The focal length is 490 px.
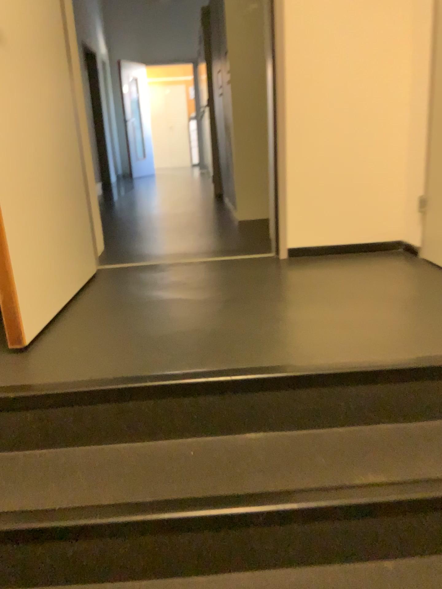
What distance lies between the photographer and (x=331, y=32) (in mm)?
2148

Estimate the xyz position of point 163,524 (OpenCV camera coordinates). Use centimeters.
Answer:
(-12, 52, 108)

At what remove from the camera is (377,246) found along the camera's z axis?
2.48m

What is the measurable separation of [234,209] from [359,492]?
121 inches

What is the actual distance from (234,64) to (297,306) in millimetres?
2358

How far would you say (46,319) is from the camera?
1.63 meters

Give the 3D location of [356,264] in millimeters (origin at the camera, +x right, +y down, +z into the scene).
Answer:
(616, -106, 2225)

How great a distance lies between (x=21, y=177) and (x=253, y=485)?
108cm

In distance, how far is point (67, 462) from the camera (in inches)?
48.1

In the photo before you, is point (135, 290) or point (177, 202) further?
point (177, 202)

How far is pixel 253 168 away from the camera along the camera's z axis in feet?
12.4

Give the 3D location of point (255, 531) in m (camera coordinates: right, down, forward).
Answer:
(0.08, 0.53, 1.07)

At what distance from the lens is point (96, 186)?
279cm

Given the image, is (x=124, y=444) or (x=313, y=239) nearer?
(x=124, y=444)

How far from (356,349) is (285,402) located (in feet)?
0.86

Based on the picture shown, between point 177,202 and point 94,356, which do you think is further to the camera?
point 177,202

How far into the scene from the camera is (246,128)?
372 centimetres

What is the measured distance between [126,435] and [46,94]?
1.20 metres

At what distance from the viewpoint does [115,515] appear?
1071mm

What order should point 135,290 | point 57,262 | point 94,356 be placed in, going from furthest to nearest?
1. point 135,290
2. point 57,262
3. point 94,356

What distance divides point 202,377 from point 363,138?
5.07ft

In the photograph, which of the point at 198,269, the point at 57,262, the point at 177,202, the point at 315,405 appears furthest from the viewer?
the point at 177,202

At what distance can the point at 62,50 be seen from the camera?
198 cm
